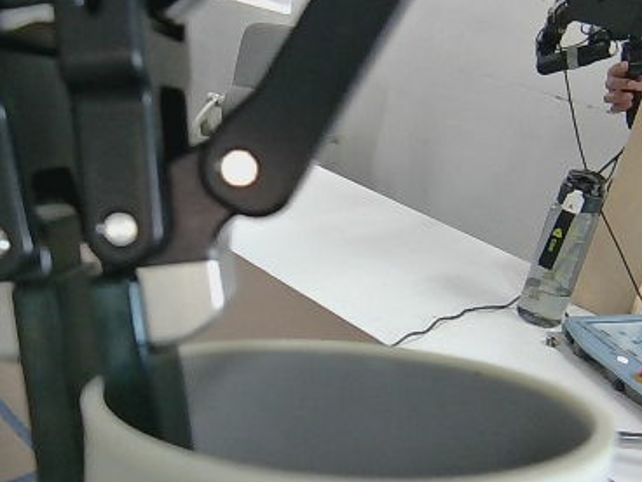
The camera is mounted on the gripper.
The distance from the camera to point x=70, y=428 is 13.1 centimetres.
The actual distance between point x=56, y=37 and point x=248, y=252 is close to 117.7 centimetres.
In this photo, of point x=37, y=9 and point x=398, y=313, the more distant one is point x=398, y=313.
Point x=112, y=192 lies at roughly 11.7 centimetres from the camera.
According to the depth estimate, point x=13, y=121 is 12.0 centimetres from the camera.
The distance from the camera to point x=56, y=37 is 11.3 centimetres.
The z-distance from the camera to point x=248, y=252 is 128.6 centimetres.
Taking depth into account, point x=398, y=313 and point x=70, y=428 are 108.7 centimetres apart.
